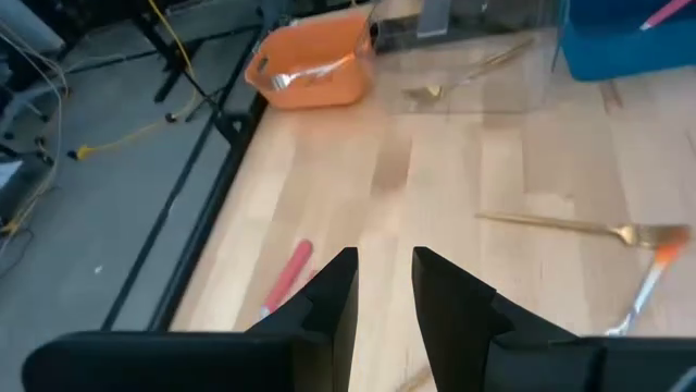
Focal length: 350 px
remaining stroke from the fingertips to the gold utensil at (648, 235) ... 8.1 inches
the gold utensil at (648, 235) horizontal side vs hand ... Right
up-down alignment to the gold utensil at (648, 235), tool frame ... 3.6 inches down
